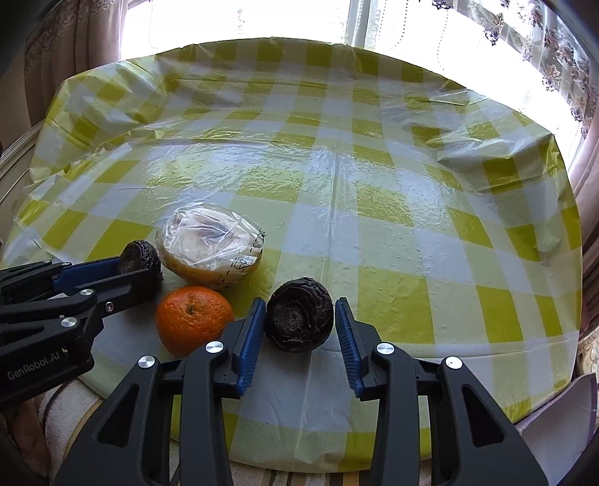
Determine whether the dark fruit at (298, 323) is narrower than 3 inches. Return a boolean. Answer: true
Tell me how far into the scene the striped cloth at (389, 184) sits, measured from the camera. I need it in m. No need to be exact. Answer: The depth is 0.24 metres.
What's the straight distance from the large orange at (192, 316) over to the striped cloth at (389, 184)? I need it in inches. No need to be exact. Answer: Estimated: 9 inches.
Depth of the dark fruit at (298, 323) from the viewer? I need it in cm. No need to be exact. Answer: The camera is 11 centimetres from the dark fruit at (298, 323).
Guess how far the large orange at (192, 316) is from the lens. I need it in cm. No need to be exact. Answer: Somewhere near 9 centimetres.
